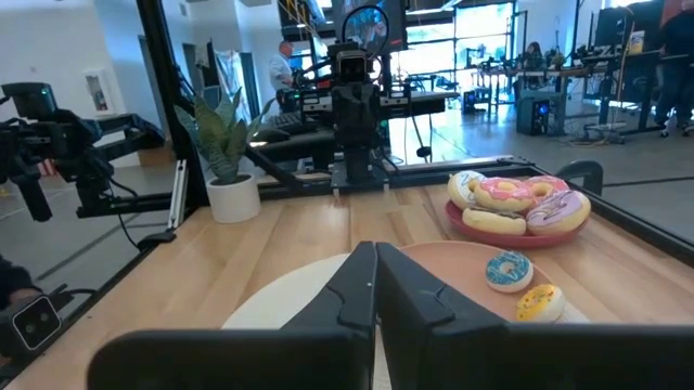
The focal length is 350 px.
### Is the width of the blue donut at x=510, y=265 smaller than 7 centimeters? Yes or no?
Yes

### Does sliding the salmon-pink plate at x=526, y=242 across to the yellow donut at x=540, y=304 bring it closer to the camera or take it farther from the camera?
Closer

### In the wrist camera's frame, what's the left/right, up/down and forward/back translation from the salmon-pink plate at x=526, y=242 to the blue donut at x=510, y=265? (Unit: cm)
Left 5.6 centimeters, then down 1.6 centimeters, then back 7.5 centimeters

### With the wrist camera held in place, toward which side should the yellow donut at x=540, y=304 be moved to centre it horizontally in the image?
Left

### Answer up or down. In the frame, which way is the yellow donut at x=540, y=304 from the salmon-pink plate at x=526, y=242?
Down

